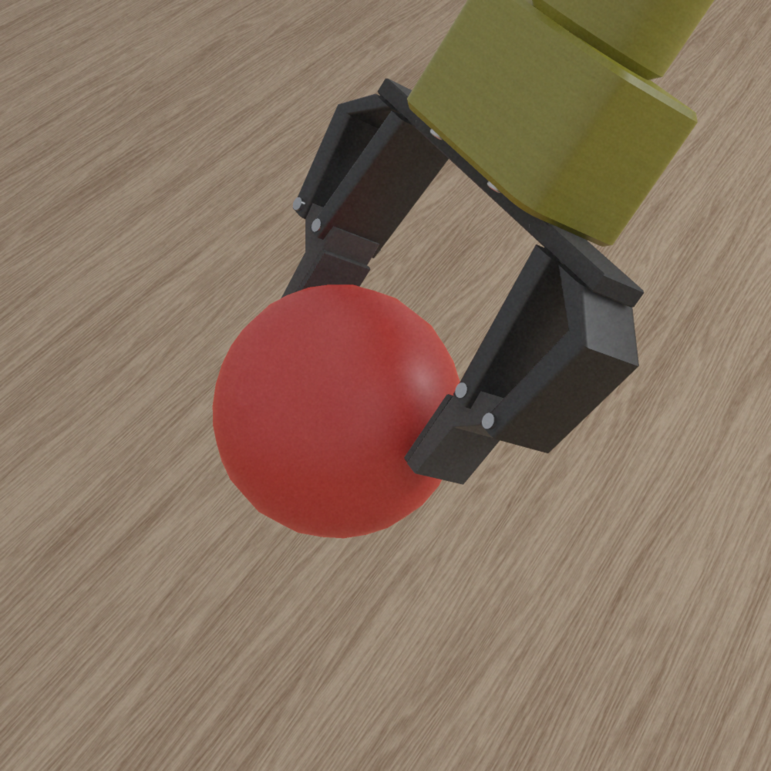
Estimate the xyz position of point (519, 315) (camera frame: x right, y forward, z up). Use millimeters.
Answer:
(38, 391, 20)

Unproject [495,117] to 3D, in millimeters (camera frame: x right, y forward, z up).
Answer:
(32, 400, 77)

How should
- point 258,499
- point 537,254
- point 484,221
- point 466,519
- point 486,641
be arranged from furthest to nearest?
point 484,221
point 466,519
point 486,641
point 258,499
point 537,254

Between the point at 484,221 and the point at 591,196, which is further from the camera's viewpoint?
the point at 484,221

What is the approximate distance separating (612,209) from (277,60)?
1205mm

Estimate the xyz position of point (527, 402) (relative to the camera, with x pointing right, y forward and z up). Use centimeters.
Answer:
(3.9, 38.2, -0.5)

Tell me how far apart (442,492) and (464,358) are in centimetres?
16.1

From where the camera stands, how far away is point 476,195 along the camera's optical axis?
128.1cm

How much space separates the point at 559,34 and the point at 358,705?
49.0 cm

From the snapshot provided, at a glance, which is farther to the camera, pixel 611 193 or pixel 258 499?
pixel 258 499

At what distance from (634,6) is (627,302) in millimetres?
82

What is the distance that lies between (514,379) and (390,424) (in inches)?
1.57

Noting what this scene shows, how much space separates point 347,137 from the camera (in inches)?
18.52

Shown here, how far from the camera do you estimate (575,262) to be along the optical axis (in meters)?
0.384

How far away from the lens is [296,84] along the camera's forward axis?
1.495 metres

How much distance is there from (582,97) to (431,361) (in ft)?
0.313

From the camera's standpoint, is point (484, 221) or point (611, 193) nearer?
point (611, 193)

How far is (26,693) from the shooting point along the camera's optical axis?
798 millimetres

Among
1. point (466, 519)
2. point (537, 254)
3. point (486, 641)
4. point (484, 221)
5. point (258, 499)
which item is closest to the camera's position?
point (537, 254)

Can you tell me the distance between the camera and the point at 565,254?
0.388 meters

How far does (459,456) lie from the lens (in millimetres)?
414

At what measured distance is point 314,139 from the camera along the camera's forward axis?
1.383 meters

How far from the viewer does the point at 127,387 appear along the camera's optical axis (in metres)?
1.043
